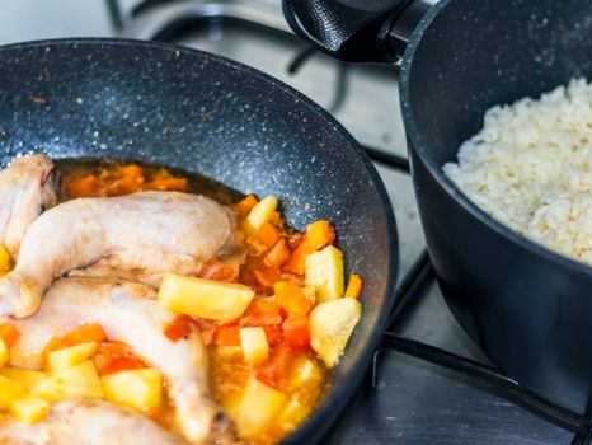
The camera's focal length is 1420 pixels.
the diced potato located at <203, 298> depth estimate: 67.5 cm
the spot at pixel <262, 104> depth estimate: 76.7 cm
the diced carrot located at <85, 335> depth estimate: 66.8 cm
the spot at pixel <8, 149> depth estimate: 78.4 cm
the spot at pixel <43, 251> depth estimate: 68.3 cm
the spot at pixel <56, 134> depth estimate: 79.3 cm
